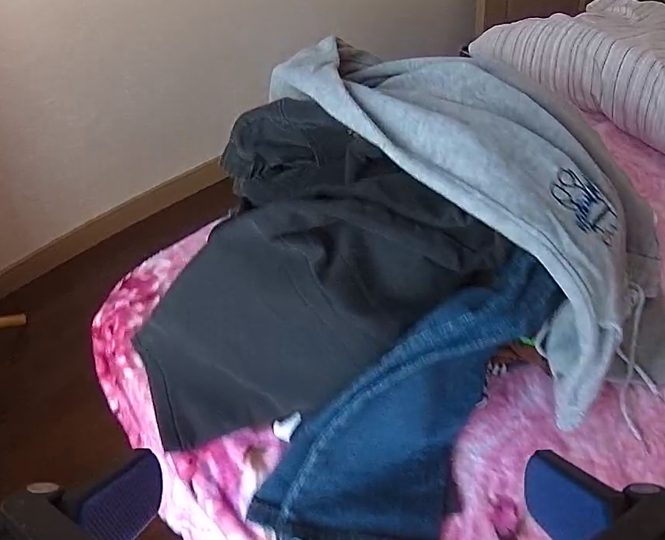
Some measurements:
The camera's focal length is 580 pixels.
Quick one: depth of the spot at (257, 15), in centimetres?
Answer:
148.4 centimeters
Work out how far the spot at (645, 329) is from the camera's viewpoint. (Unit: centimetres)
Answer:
58.9 centimeters
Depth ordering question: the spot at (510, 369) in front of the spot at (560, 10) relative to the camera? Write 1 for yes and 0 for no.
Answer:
1
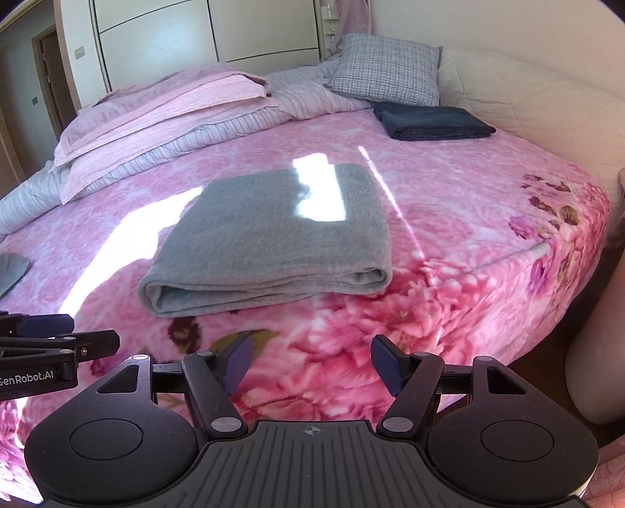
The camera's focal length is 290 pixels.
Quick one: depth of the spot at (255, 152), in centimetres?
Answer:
74.7 centimeters
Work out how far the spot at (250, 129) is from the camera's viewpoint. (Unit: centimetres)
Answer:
85.5 centimeters
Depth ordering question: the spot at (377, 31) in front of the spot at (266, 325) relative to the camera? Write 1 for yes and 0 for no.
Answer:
0
